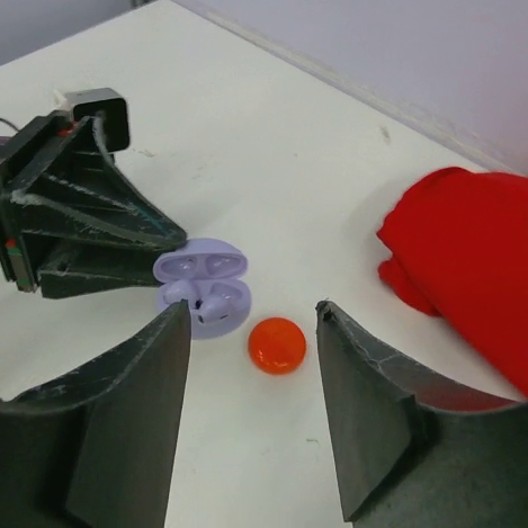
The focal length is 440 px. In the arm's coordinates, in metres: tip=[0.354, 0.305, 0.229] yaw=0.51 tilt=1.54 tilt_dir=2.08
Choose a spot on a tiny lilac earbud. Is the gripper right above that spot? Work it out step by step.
Tiny lilac earbud: at (182, 291)
Going straight down, the gripper lands at: (234, 459)
Gap right in the image ≈ -0.030 m
Gap up in the image ≈ 0.040 m
Image right, in the arm's axes = (cos(yaw), sin(yaw)) = (cos(0.51), sin(0.51)) = (0.873, 0.488)
Image up, in the arm's axes = (-sin(yaw), cos(yaw)) = (-0.488, 0.873)
Move = gap right * image right + gap up * image up = -0.030 * (0.873, 0.488) + 0.040 * (-0.488, 0.873) = (-0.046, 0.020) m
New position = tip + move = (0.354, 0.305) + (-0.046, 0.020) = (0.308, 0.325) m
Length of the move = sqrt((-0.046)^2 + 0.020^2) = 0.050 m
Lined up (within 0.02 m)? 0.050 >= 0.02, so no
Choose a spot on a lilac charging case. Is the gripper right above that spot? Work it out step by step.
Lilac charging case: at (212, 264)
Going straight down, the gripper lands at: (234, 459)
Gap right in the image ≈ -0.018 m
Gap up in the image ≈ 0.056 m
Image right, in the arm's axes = (cos(yaw), sin(yaw)) = (cos(0.51), sin(0.51)) = (0.873, 0.488)
Image up, in the arm's axes = (-sin(yaw), cos(yaw)) = (-0.488, 0.873)
Move = gap right * image right + gap up * image up = -0.018 * (0.873, 0.488) + 0.056 * (-0.488, 0.873) = (-0.043, 0.040) m
New position = tip + move = (0.354, 0.305) + (-0.043, 0.040) = (0.311, 0.345) m
Length of the move = sqrt((-0.043)^2 + 0.040^2) = 0.059 m
Lined up (within 0.02 m)? 0.059 >= 0.02, so no
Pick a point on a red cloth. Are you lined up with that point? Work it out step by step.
Red cloth: at (504, 254)
Going straight down, the gripper lands at: (234, 459)
Gap right in the image ≈ 0.220 m
Gap up in the image ≈ 0.145 m
Image right, in the arm's axes = (cos(yaw), sin(yaw)) = (cos(0.51), sin(0.51)) = (0.873, 0.488)
Image up, in the arm's axes = (-sin(yaw), cos(yaw)) = (-0.488, 0.873)
Move = gap right * image right + gap up * image up = 0.220 * (0.873, 0.488) + 0.145 * (-0.488, 0.873) = (0.121, 0.234) m
New position = tip + move = (0.354, 0.305) + (0.121, 0.234) = (0.475, 0.539) m
Length of the move = sqrt(0.121^2 + 0.234^2) = 0.263 m
Lined up (within 0.02 m)? 0.263 >= 0.02, so no
